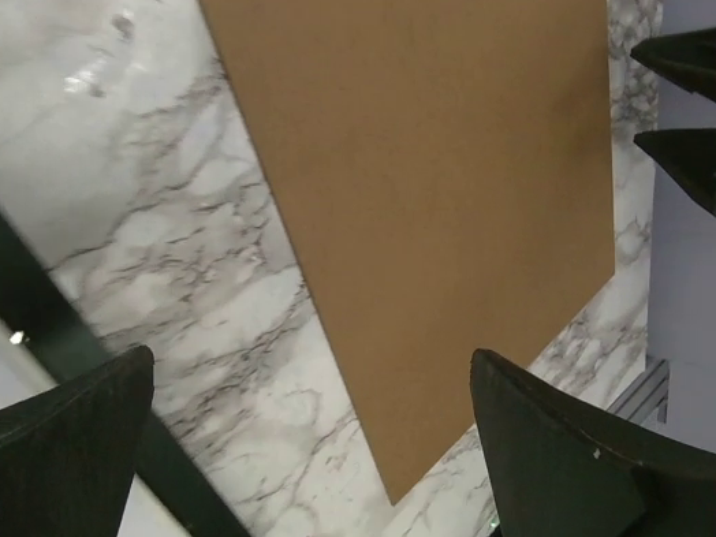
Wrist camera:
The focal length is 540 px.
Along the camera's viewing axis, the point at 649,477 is 6.5 cm out.
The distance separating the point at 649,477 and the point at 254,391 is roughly 21.6 cm.
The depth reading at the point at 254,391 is 26.0 cm.
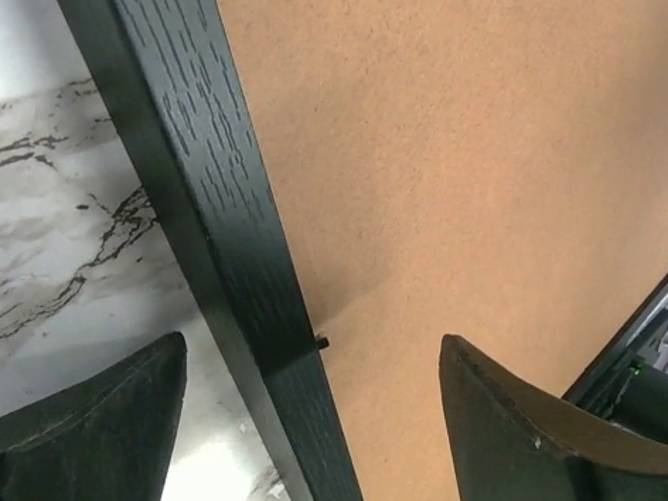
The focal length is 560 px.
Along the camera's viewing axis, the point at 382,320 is 18.5 cm out.
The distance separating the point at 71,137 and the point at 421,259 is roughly 11.4 cm.
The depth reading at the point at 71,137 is 11.3 cm.
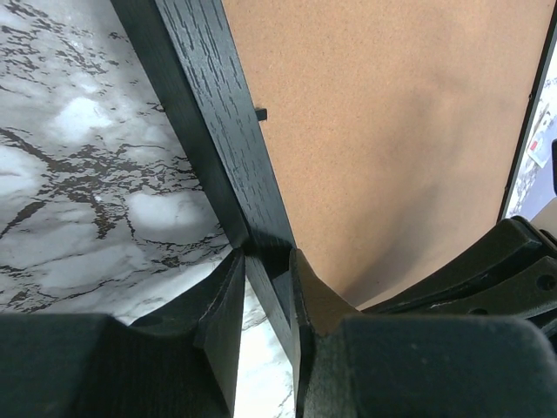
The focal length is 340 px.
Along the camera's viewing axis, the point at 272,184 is 12.1 cm out.
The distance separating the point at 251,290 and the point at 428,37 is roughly 16.2 cm.
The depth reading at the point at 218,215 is 14.3 cm.
